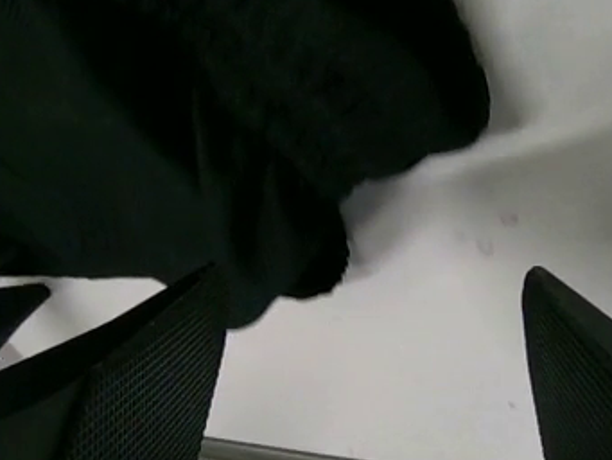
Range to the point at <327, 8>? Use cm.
Along the camera's viewing axis, the point at <327, 8> is 13.6 centimeters out.

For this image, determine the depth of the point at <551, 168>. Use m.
From where the picture was taken, the point at <551, 168> is about 0.150 meters away.

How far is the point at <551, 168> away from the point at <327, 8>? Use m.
The point at <551, 168> and the point at <327, 8> sit about 0.060 meters from each other.

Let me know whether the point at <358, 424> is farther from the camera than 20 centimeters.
Yes.

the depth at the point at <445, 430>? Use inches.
The point at <445, 430> lies at roughly 10.4 inches from the camera.

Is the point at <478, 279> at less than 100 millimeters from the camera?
No.

